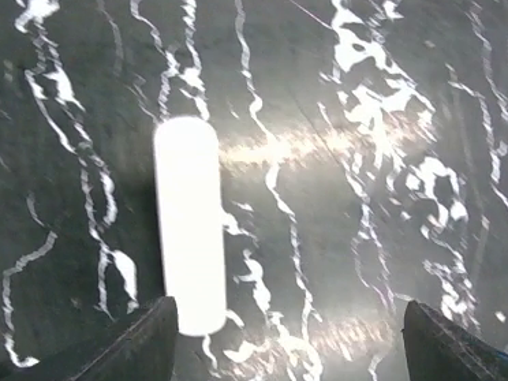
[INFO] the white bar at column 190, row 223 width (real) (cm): 3
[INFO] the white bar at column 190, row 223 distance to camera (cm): 25
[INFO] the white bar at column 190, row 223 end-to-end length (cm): 11
